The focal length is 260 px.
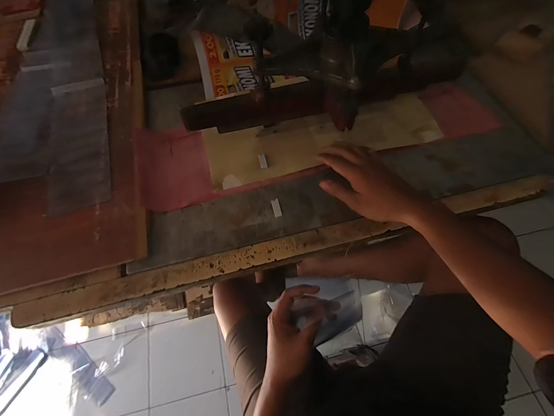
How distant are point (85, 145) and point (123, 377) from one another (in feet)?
3.52

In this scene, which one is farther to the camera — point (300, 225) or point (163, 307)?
point (163, 307)

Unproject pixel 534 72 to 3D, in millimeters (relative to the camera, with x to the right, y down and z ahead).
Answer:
(558, -293, 568)

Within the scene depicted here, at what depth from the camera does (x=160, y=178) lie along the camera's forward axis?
0.45 metres

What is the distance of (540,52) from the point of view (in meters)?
0.59

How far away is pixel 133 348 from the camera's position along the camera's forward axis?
1.14 m

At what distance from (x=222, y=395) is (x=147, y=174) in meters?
1.01

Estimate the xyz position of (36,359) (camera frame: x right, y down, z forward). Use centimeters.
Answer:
(-103.9, 65.4, 113.2)

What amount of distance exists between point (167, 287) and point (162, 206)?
0.13m

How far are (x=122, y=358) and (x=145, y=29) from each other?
4.018 feet

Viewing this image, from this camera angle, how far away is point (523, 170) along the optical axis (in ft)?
1.52

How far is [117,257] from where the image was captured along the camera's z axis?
1.268ft

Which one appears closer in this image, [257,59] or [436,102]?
[257,59]

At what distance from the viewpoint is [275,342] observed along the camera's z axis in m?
0.39

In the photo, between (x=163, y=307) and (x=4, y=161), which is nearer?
(x=4, y=161)

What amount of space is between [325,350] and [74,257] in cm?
106.5

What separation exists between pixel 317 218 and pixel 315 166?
0.323ft

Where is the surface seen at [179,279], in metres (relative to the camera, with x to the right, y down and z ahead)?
(-0.144, 0.105, 0.387)

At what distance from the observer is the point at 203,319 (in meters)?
1.19

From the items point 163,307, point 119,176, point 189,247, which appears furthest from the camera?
point 163,307

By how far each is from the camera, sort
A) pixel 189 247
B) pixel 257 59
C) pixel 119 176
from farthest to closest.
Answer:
pixel 119 176, pixel 189 247, pixel 257 59

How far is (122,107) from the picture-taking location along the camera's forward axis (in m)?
0.53

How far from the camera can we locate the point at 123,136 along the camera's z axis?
0.49 metres
